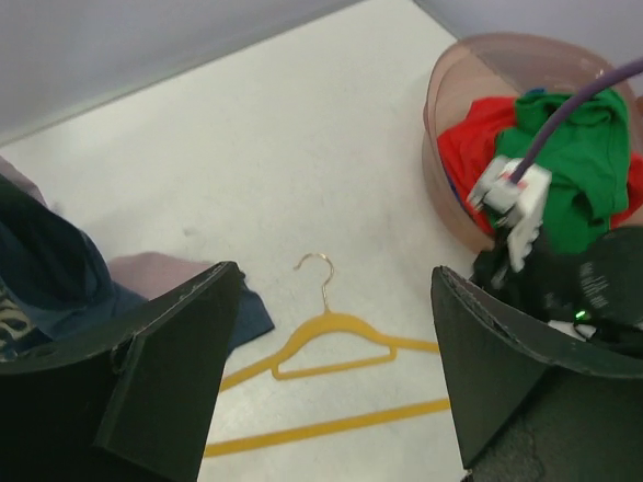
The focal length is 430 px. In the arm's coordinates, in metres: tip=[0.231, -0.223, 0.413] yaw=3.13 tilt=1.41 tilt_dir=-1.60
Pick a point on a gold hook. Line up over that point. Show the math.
Gold hook: pixel (332, 271)
Where the gripper would land: (291, 411)
Error right in the picture ~ 0.040 m
Error up in the picture ~ 0.175 m
Picture right, in the arm's axes = (cos(yaw), sin(yaw)) = (cos(3.13), sin(3.13)) = (-1.000, 0.012)
Picture up, in the arm's axes = (-sin(yaw), cos(yaw)) = (-0.012, -1.000)
Move = error right * picture right + error up * picture up = 0.040 * (-1.000, 0.012) + 0.175 * (-0.012, -1.000) = (-0.042, -0.175) m
Goal = tip + move = (0.231, -0.223) + (-0.042, -0.175) = (0.189, -0.398) m
Length of the move = sqrt((-0.042)**2 + (-0.175)**2) = 0.180 m
Lined up to begin with (within 0.02 m)? 0.180 >= 0.02, so no
